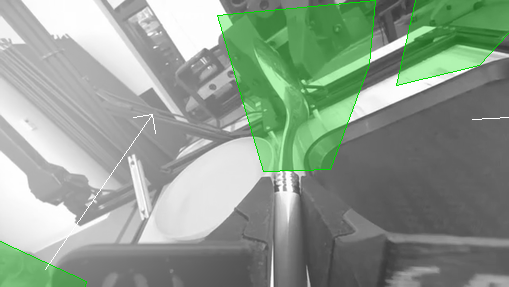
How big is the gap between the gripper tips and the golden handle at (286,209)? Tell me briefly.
19 mm away.
